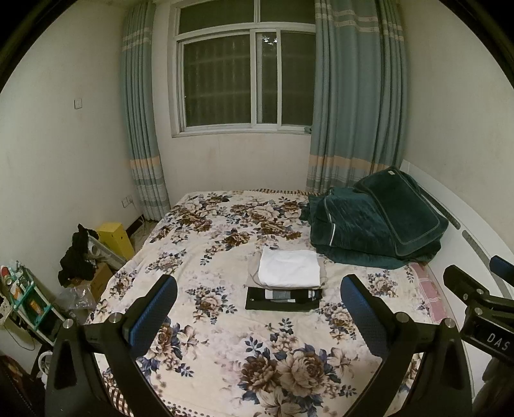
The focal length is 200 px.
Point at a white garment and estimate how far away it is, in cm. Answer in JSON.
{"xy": [281, 268], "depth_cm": 54.0}
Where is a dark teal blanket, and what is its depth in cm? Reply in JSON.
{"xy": [381, 223], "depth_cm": 71.2}
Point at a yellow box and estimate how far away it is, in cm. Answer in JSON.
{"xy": [111, 233], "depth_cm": 104.1}
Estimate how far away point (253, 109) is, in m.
1.26
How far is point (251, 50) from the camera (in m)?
1.03
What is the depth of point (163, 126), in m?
1.27
